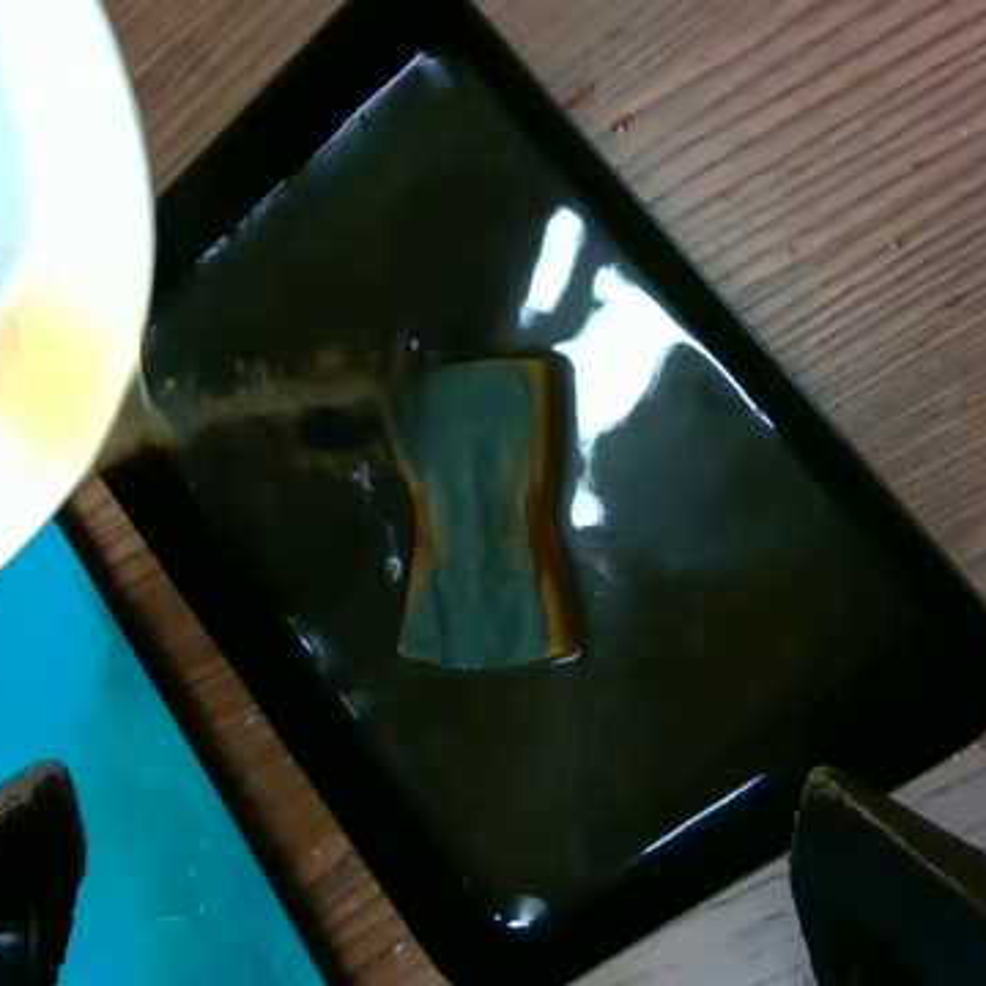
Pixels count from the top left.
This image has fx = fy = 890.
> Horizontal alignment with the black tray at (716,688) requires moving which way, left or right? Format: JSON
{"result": "right"}
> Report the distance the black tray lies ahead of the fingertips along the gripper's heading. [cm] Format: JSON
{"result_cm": 15.3}
